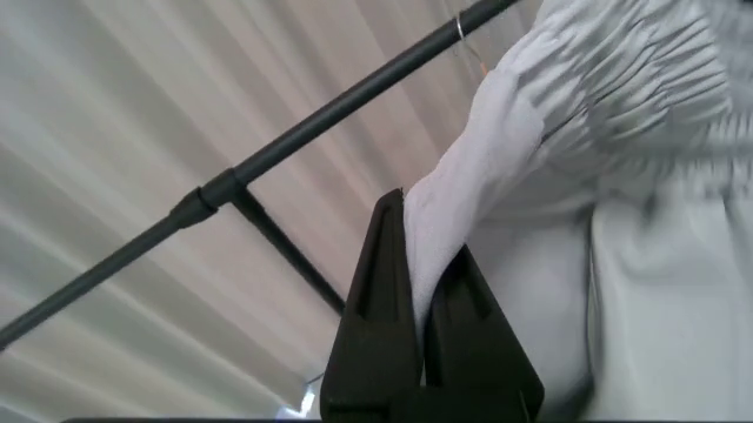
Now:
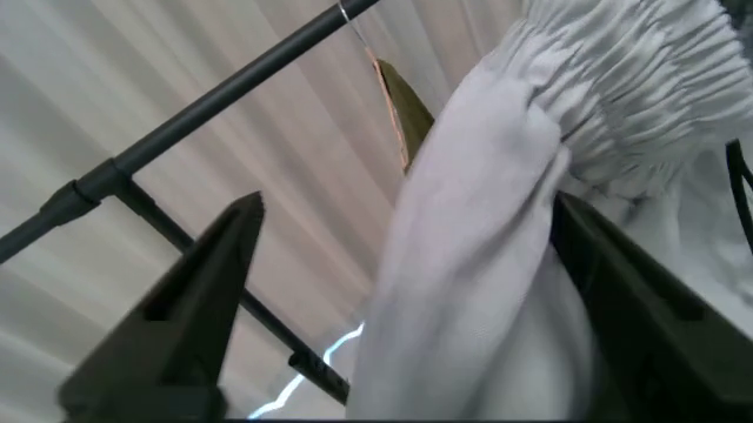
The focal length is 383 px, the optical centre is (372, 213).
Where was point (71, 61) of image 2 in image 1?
[177, 51]
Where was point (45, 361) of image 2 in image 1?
[143, 319]
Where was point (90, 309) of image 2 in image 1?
[179, 278]
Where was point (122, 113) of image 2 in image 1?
[218, 100]
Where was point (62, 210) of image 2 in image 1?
[187, 215]
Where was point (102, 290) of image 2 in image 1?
[191, 262]
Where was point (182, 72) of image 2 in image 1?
[274, 61]
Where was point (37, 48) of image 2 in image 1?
[150, 39]
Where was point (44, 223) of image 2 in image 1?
[171, 225]
